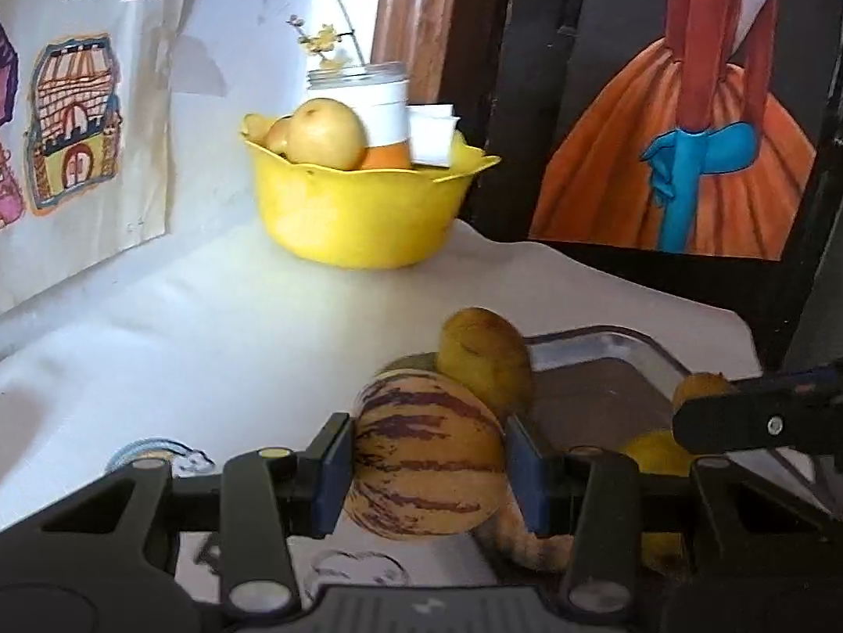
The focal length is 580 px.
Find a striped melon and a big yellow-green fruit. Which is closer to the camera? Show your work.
Striped melon: pixel (431, 477), depth ≈ 14.6 cm
Big yellow-green fruit: pixel (483, 354), depth ≈ 30.5 cm
Compare the depths: 14.6 < 30.5
Closer: striped melon
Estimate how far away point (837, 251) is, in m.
1.22
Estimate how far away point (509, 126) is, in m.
0.78
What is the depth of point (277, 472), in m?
0.11
